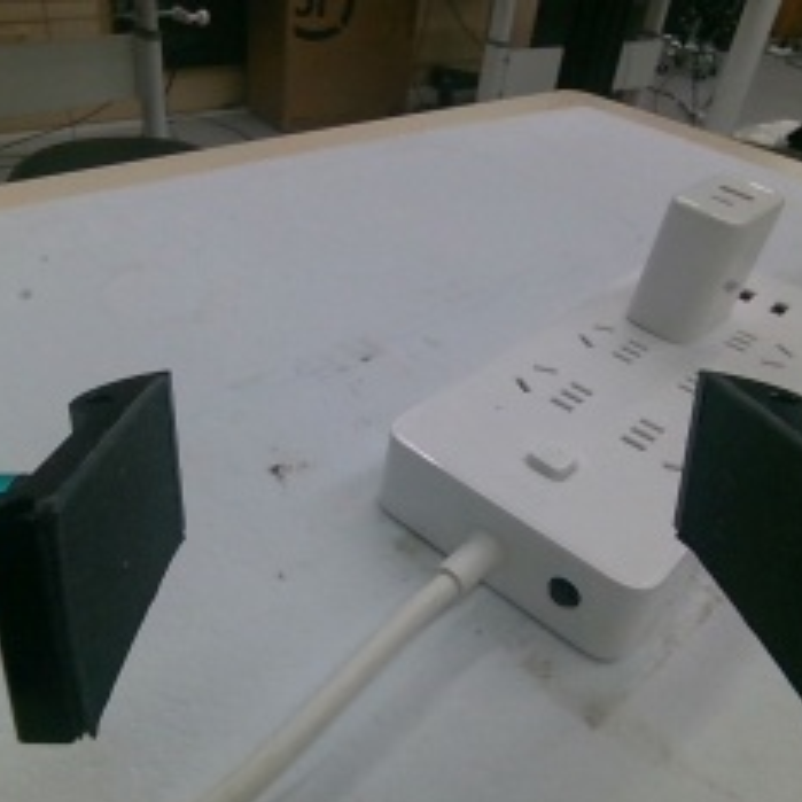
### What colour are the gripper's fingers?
The gripper's fingers are black.

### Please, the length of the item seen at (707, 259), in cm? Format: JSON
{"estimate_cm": 6.4}

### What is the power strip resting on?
It is resting on a pale tabletop with some dark marks and smudges.

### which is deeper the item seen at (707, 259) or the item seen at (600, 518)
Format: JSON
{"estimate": "item seen at (707, 259)"}

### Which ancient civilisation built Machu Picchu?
Machu Picchu was built by the Inca.

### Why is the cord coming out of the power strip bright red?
The cord coming out of the power strip isn't red; it's white.

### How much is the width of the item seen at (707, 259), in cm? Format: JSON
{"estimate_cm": 3.6}

